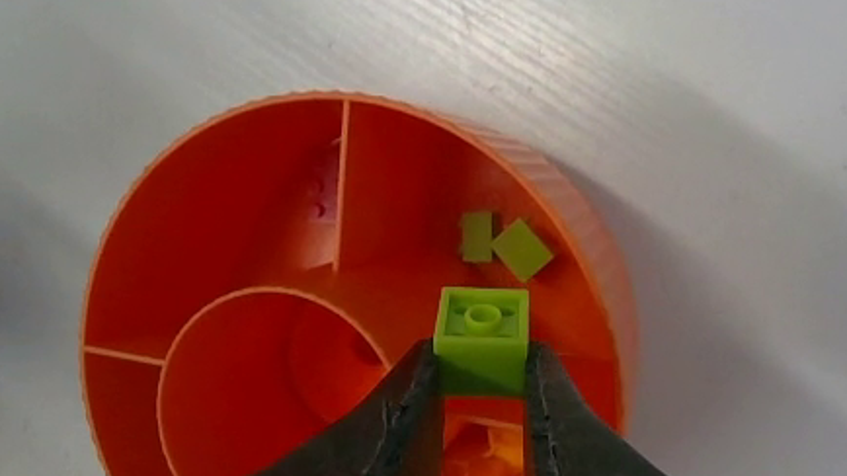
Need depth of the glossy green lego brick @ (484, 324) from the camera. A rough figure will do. Roughly 14 cm.
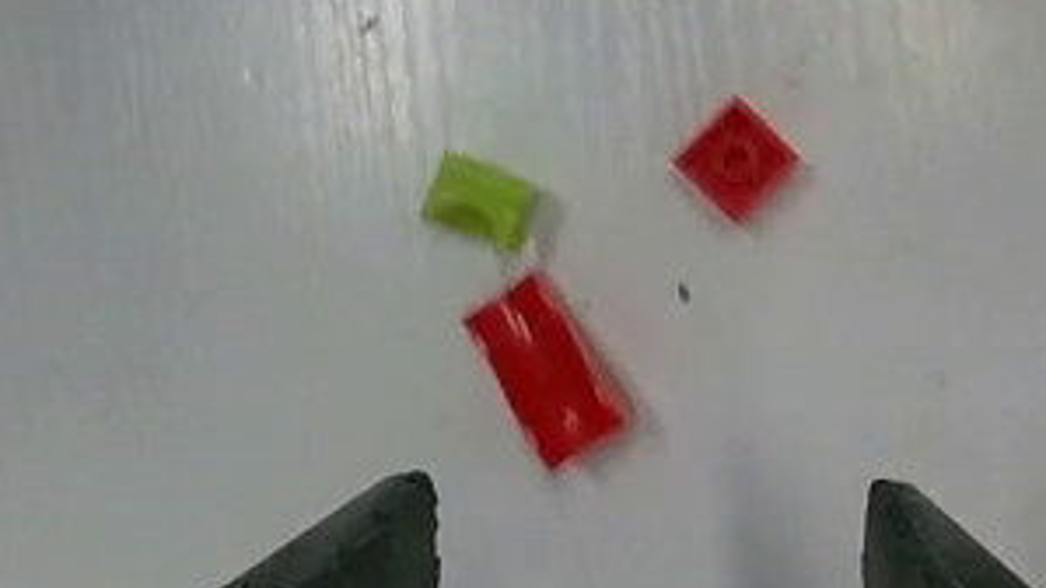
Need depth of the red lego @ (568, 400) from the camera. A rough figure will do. Roughly 24 cm.
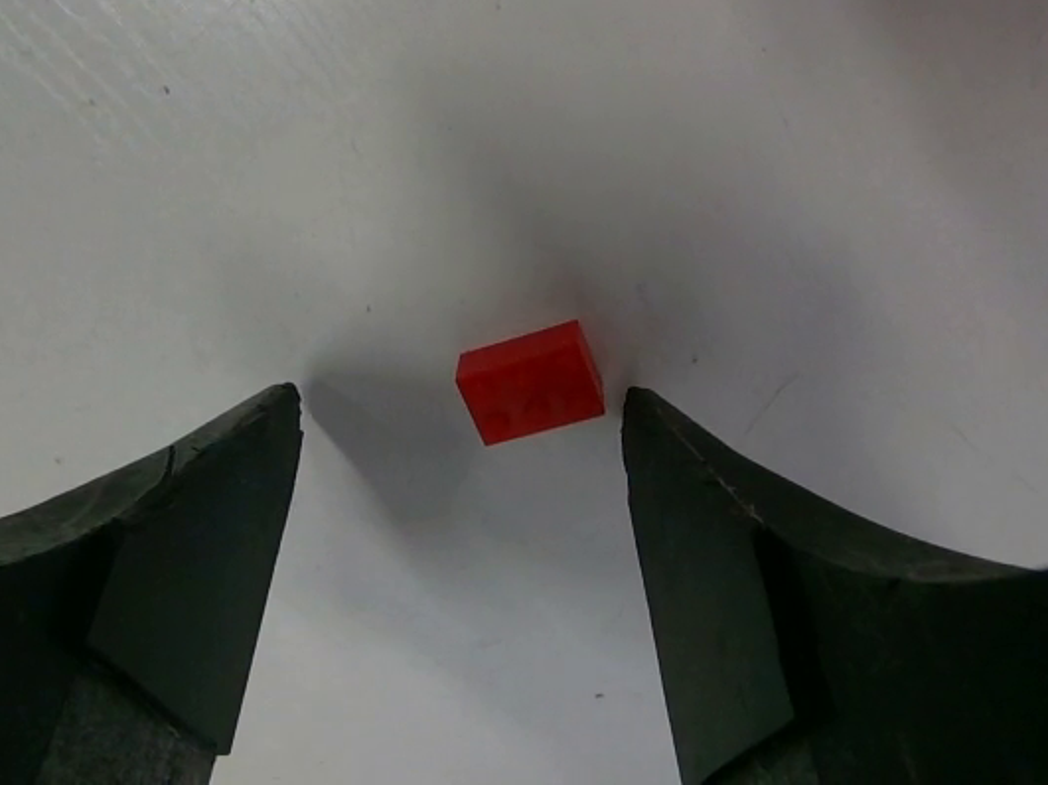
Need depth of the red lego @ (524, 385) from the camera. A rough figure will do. Roughly 14 cm.
